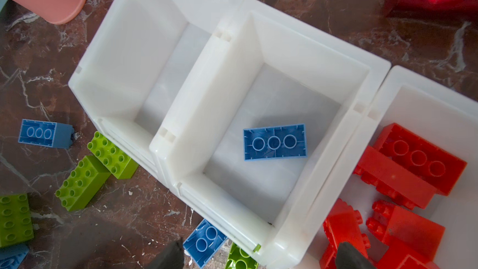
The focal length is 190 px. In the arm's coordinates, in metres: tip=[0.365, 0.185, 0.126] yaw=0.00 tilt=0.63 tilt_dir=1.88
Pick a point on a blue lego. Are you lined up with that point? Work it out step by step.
Blue lego: pixel (39, 133)
Spot straight below the gripper: (277, 206)
Error right in the picture ~ -0.330 m
Error up in the picture ~ 0.084 m
Picture right, in the arm's axes = (cos(yaw), sin(yaw)) = (cos(0.00), sin(0.00)) = (1.000, 0.000)
Picture up, in the arm's axes = (-sin(yaw), cos(yaw)) = (0.000, 1.000)
Move = error right * picture right + error up * picture up = -0.330 * (1.000, 0.000) + 0.084 * (0.000, 1.000) = (-0.330, 0.084) m
New position = tip + move = (0.365, 0.185) + (-0.330, 0.084) = (0.035, 0.269) m
Length of the move = sqrt((-0.330)**2 + 0.084**2) = 0.341 m
Lined up (within 0.02 m)? 0.341 >= 0.02, so no
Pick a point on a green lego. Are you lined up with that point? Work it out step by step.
Green lego: pixel (241, 265)
Spot straight below the gripper: (277, 206)
Error right in the picture ~ -0.037 m
Error up in the picture ~ -0.054 m
Picture right, in the arm's axes = (cos(yaw), sin(yaw)) = (cos(0.00), sin(0.00)) = (1.000, 0.000)
Picture up, in the arm's axes = (-sin(yaw), cos(yaw)) = (0.000, 1.000)
Move = error right * picture right + error up * picture up = -0.037 * (1.000, 0.000) + (-0.054) * (0.000, 1.000) = (-0.037, -0.054) m
New position = tip + move = (0.365, 0.185) + (-0.037, -0.054) = (0.328, 0.131) m
Length of the move = sqrt((-0.037)**2 + (-0.054)**2) = 0.065 m
Lined up (within 0.02 m)? 0.065 >= 0.02, so no
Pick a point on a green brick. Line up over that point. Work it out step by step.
Green brick: pixel (85, 181)
Spot straight below the gripper: (277, 206)
Error right in the picture ~ -0.241 m
Error up in the picture ~ 0.023 m
Picture right, in the arm's axes = (cos(yaw), sin(yaw)) = (cos(0.00), sin(0.00)) = (1.000, 0.000)
Picture up, in the arm's axes = (-sin(yaw), cos(yaw)) = (0.000, 1.000)
Move = error right * picture right + error up * picture up = -0.241 * (1.000, 0.000) + 0.023 * (0.000, 1.000) = (-0.241, 0.023) m
New position = tip + move = (0.365, 0.185) + (-0.241, 0.023) = (0.124, 0.208) m
Length of the move = sqrt((-0.241)**2 + 0.023**2) = 0.242 m
Lined up already (within 0.02 m)? 0.242 >= 0.02, so no
